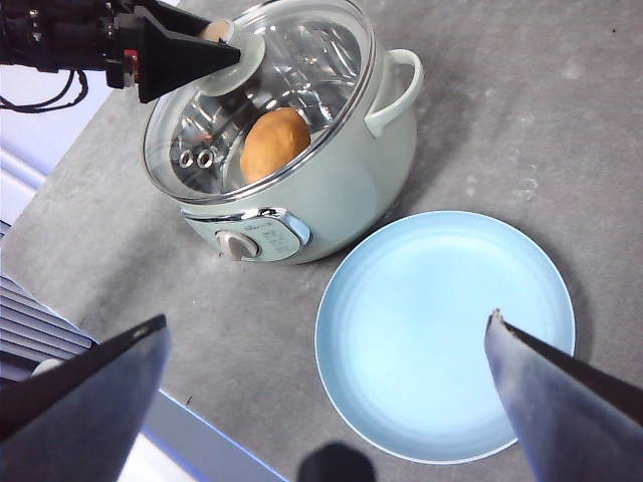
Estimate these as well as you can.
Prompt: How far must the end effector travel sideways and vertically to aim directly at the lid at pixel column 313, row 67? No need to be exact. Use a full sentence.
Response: Move the gripper 15 mm to the left and 69 mm up.

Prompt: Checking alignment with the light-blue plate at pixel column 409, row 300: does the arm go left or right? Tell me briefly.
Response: right

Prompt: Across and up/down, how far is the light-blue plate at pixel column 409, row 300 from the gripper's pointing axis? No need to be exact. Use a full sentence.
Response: It's 69 mm to the right and 118 mm down in the gripper's frame.

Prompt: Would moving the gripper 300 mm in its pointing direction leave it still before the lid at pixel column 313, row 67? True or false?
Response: true

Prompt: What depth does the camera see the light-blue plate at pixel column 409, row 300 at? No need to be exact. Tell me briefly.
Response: Close to 390 mm.

